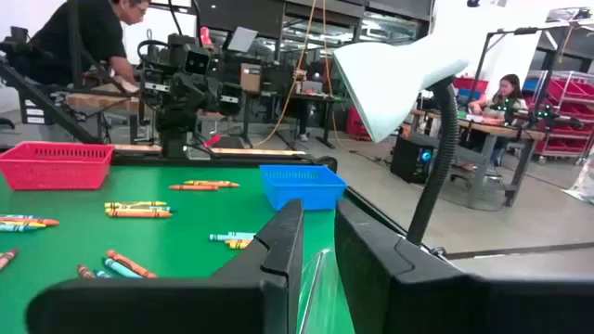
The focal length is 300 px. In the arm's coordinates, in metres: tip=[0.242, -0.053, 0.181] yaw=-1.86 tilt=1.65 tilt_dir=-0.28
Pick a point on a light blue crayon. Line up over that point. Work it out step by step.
Light blue crayon: pixel (112, 264)
Where the gripper would land: below the picture
Offset right in the picture: about -0.197 m
Offset up in the picture: about 0.203 m
Picture right, in the arm's axes = (cos(yaw), sin(yaw)) = (cos(-1.86), sin(-1.86)) = (-0.285, -0.958)
Picture up, in the arm's axes = (-sin(yaw), cos(yaw)) = (0.958, -0.285)
Move = offset right * picture right + offset up * picture up = -0.197 * (-0.285, -0.958) + 0.203 * (0.958, -0.285) = (0.251, 0.131) m
Target = tip + move = (0.242, -0.053) + (0.251, 0.131) = (0.493, 0.078) m
Length of the move = sqrt(0.251^2 + 0.131^2) = 0.283 m
Already lined up (within 0.02 m)? 0.283 >= 0.02, so no
